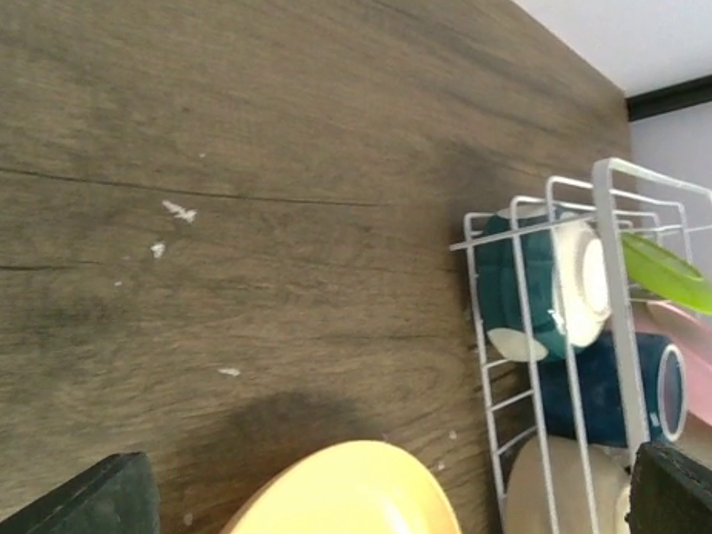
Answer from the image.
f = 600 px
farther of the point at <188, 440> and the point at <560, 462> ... The point at <560, 462>
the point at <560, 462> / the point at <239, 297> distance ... 25.6 centimetres
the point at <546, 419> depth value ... 44.5 centimetres
